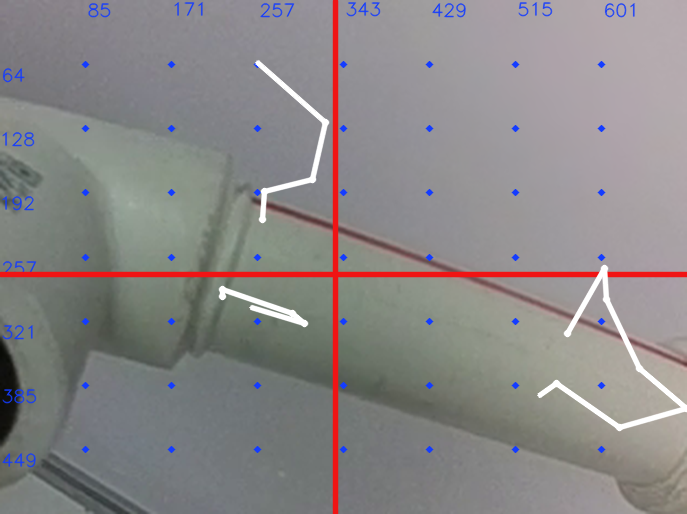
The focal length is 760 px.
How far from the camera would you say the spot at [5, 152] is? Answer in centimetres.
8.3 cm.
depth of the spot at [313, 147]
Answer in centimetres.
48.3 cm.
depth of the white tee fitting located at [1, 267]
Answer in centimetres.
6.7 cm.
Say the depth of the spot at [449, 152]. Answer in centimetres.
45.9 cm.
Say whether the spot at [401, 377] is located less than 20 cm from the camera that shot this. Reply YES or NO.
YES.
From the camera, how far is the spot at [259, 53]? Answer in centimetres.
47.9 cm.
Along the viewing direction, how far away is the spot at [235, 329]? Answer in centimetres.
10.5 cm.
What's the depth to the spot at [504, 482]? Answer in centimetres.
49.4 cm.
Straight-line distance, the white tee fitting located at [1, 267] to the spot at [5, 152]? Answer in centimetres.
2.2 cm.
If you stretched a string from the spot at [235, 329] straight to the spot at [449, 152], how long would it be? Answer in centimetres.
37.1 cm.
